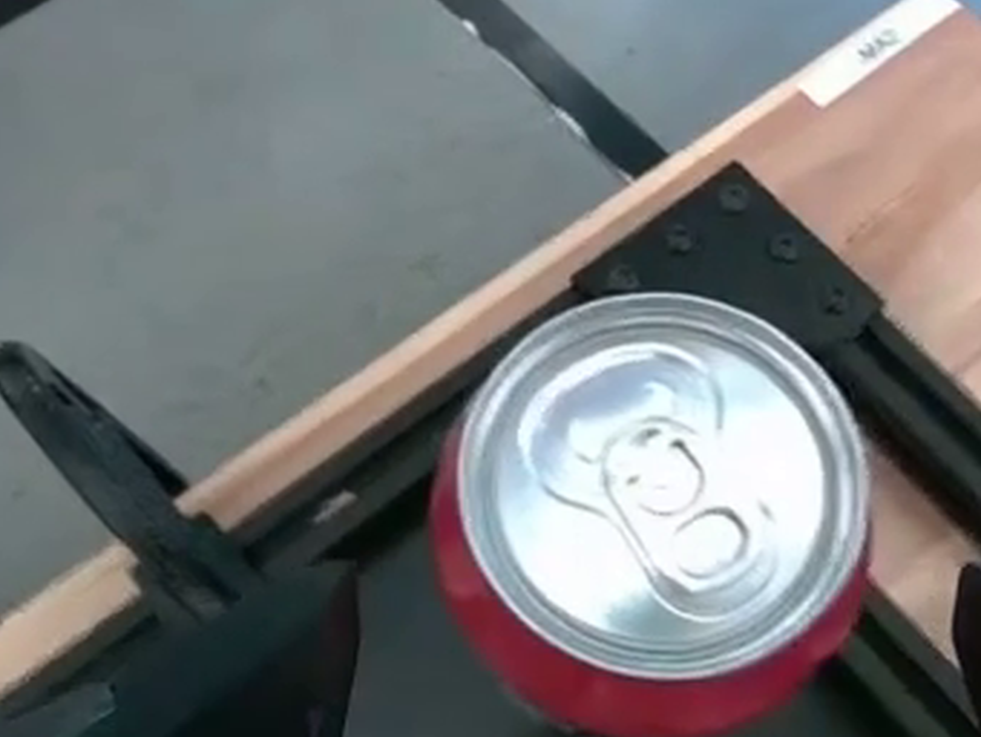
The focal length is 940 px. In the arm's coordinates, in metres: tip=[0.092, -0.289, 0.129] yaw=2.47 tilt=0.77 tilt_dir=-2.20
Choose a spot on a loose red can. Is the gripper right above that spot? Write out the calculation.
Loose red can: pixel (648, 511)
Spot straight below the gripper: (654, 611)
Error right in the picture: about -0.001 m
Error up in the picture: about 0.012 m
Picture right, in the arm's axes = (cos(yaw), sin(yaw)) = (cos(2.47), sin(2.47)) = (-0.783, 0.622)
Picture up, in the arm's axes = (-sin(yaw), cos(yaw)) = (-0.622, -0.783)
Move = error right * picture right + error up * picture up = -0.001 * (-0.783, 0.622) + 0.012 * (-0.622, -0.783) = (-0.007, -0.010) m
Target = tip + move = (0.092, -0.289) + (-0.007, -0.010) = (0.085, -0.299) m
Length of the move = sqrt((-0.007)^2 + (-0.010)^2) = 0.012 m
Lined up (within 0.02 m)? 0.012 < 0.02, so yes
